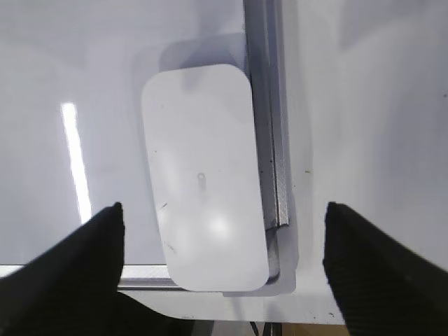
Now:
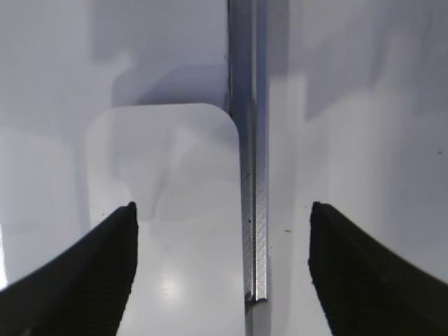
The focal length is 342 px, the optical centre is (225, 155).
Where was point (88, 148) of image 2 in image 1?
[142, 105]
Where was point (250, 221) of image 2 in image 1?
[271, 161]
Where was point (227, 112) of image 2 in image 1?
[246, 73]
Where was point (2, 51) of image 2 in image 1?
[81, 41]
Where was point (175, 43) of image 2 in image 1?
[202, 20]
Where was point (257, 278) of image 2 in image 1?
[279, 206]
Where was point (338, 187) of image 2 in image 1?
[349, 131]
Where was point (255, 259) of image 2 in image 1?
[277, 192]
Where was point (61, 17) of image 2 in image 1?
[119, 10]
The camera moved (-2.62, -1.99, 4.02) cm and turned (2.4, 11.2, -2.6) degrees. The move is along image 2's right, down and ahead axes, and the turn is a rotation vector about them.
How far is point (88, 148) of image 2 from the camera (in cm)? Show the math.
Same point in image 1: (142, 105)
Lens distortion: small
Without the rotation = (142, 105) rotated by (-2.4, -11.2, 2.6) degrees = (70, 111)
Disparity in y = 111 - 148 = -37 px
Pixels from centre = 111 - 155 = -44 px
Depth = (focal length × move down - pixels from centre × move ahead) / disparity = (342 × (-1.99) - (-44) × 4.02) / (-37) = (-680.58 - (-176.88)) / (-37) = -503.7 / (-37) = 13.6 cm
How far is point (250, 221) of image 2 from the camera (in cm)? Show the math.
Same point in image 1: (271, 161)
Lens distortion: small
Without the rotation = (271, 161) rotated by (-2.4, -11.2, 2.6) degrees = (203, 176)
Disparity in x = 203 - 250 = -47 px
Pixels from centre = 203 - 225 = -22 px
Depth = (focal length × move right - pixels from centre × move ahead) / disparity = (342 × (-2.62) - (-22) × 4.02) / (-47) = (-896.04 - (-88.44)) / (-47) = -807.6 / (-47) = 17.2 cm
